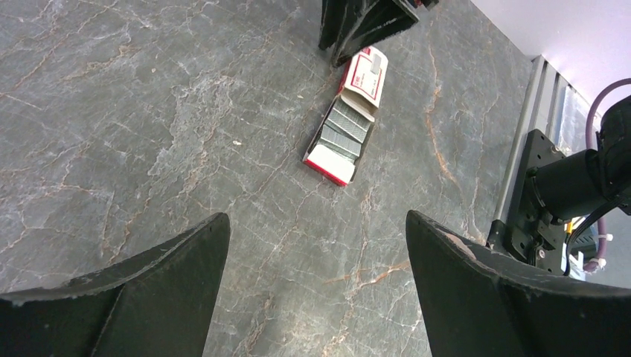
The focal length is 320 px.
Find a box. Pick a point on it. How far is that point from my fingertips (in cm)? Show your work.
Where the fingertips would meet: at (316, 219), depth ≈ 14.9 cm
Box: at (334, 158), depth ≈ 23.6 cm
Ahead = object depth - fingertip depth = 23.6 - 14.9 = 8.7 cm
Right of the fingertips ≈ 1.2 cm
Down from the fingertips ≈ -3.4 cm
Distance = sqrt(ahead^2 + right^2 + down^2) = sqrt(8.7^2 + 1.2^2 + (-3.4)^2) = 9.4 cm
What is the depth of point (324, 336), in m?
0.202
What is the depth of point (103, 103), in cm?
19.5
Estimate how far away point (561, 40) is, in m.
0.514
